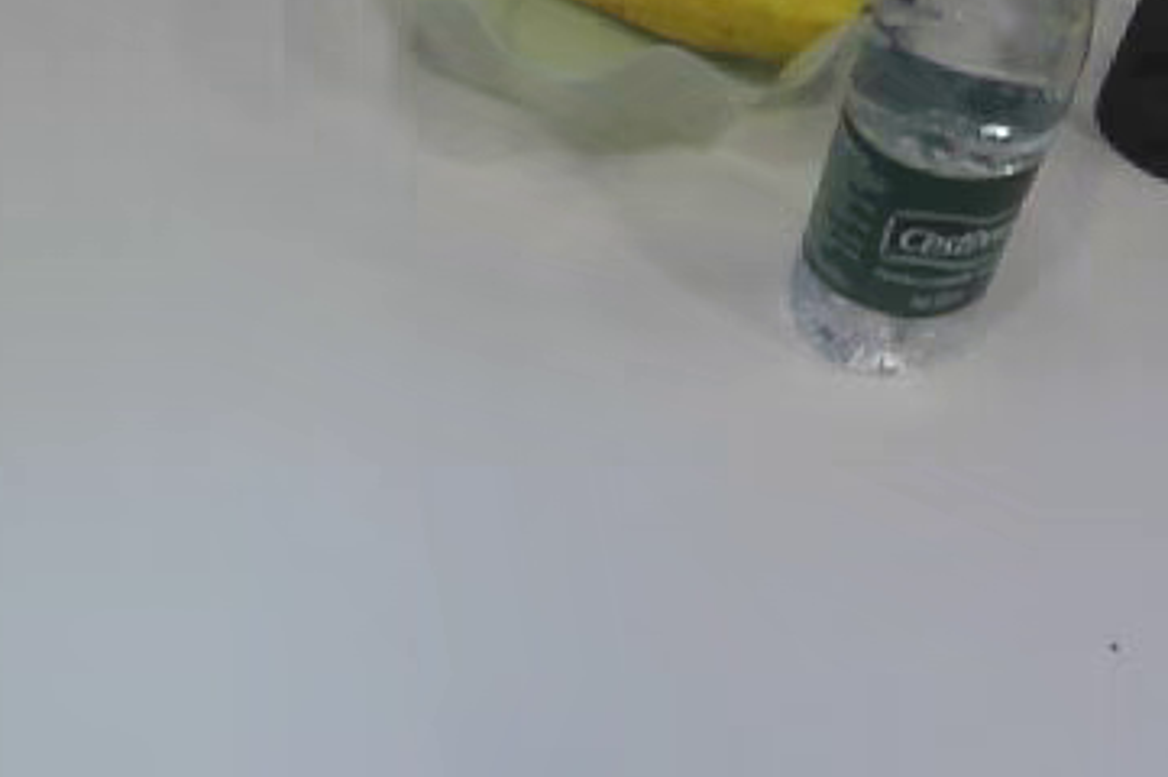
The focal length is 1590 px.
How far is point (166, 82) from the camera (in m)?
0.608
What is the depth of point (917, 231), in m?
0.469
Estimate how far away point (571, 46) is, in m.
0.629
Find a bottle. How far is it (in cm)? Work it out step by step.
Position in the image: (969, 63)
Opposite edges: (852, 64), (1051, 130)
Span in the image = sqrt((1051 - 852)**2 + (130 - 64)**2) = 210 px
Physical span ~ 5.8 cm
Depth = focal length * physical span / span in the image = 1590 * 5.8 / 210 = 43.9 cm
